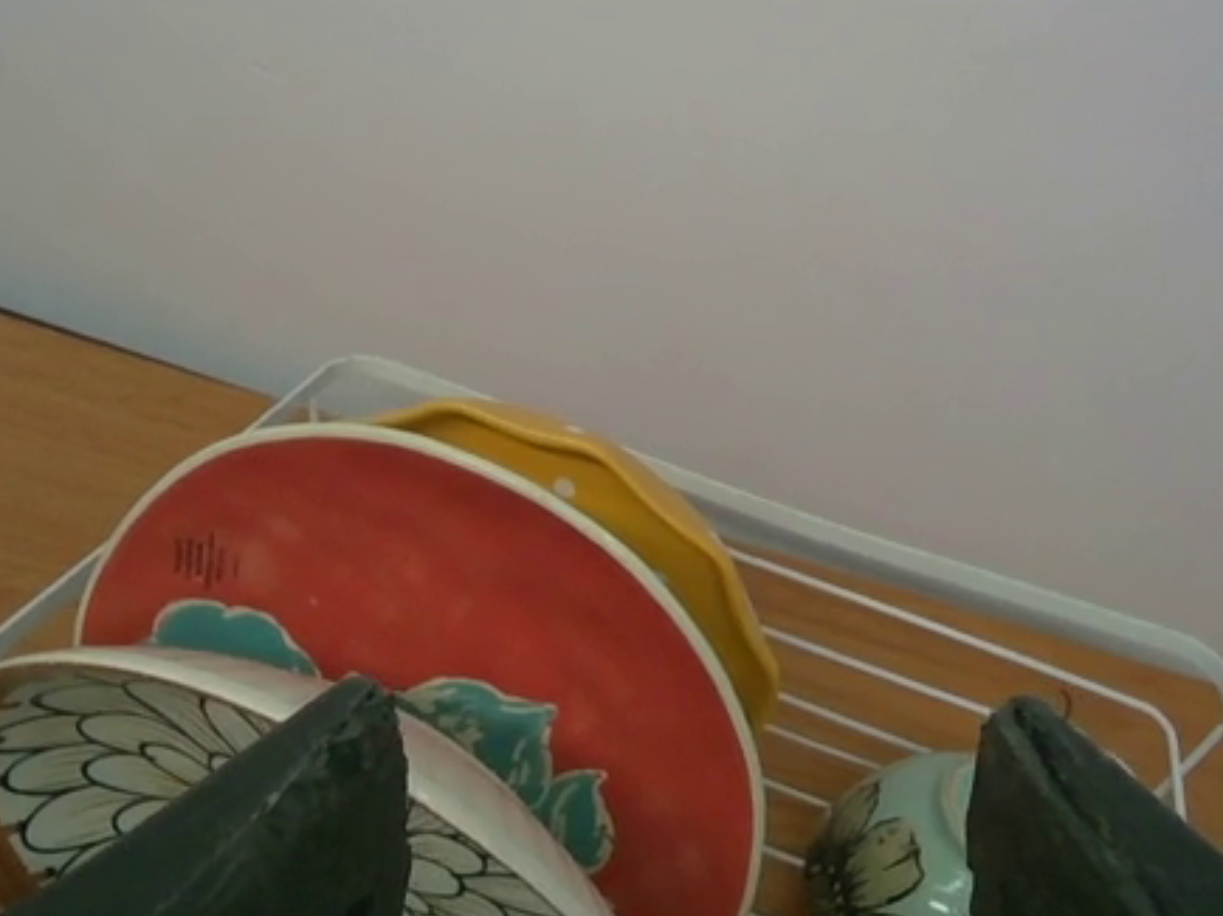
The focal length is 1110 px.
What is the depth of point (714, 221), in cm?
55.0
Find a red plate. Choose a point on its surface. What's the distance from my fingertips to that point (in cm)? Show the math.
Where the fingertips would meet: pixel (703, 734), depth: about 9.6 cm
Red plate: pixel (384, 553), depth: about 31.3 cm
Forward = object depth - fingertip depth = 31.3 - 9.6 = 21.7 cm
Right of the fingertips: about -8.7 cm
Down from the fingertips: about 2.3 cm
Straight-line distance = sqrt(forward^2 + right^2 + down^2) = sqrt(21.7^2 + (-8.7)^2 + 2.3^2) = 23.5 cm
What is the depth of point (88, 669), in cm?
24.0
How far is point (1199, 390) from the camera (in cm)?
52.9
